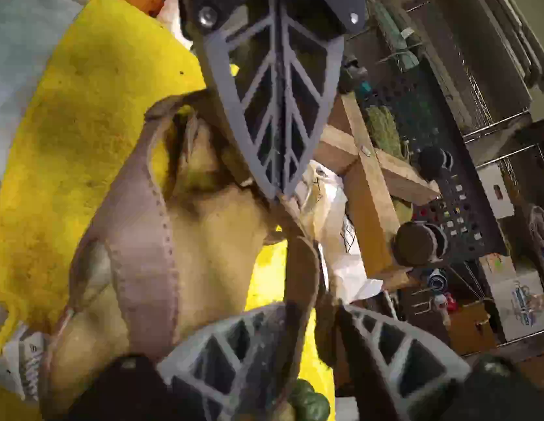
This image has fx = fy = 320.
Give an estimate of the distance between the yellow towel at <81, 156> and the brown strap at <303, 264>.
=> Around 11.6 cm, point to point.
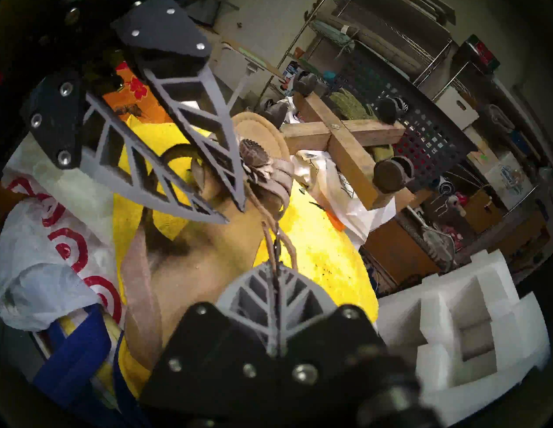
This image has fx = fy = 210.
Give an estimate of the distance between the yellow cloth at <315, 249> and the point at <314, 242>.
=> Around 1.2 cm, point to point.
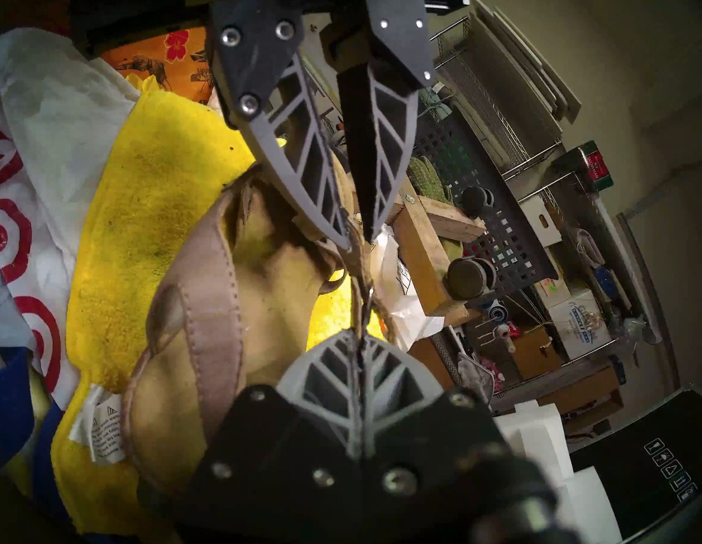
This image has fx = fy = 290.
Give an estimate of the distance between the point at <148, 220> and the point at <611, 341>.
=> Around 252.6 cm, point to point.
